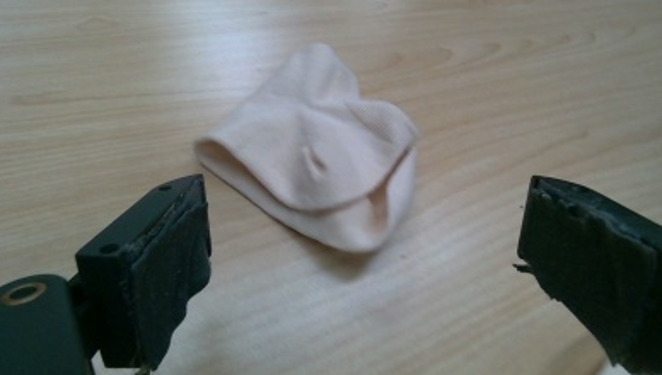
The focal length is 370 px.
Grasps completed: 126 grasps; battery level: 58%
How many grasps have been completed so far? 126 grasps
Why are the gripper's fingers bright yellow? They aren't yellow; the gripper's fingers are dark, nearly black.
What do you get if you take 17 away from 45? 28
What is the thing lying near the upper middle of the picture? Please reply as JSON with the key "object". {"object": "folded pale pinkish-beige piece of fabric"}
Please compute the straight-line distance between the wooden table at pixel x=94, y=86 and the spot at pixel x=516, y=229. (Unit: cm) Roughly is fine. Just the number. 22
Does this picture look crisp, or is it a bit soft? A bit soft
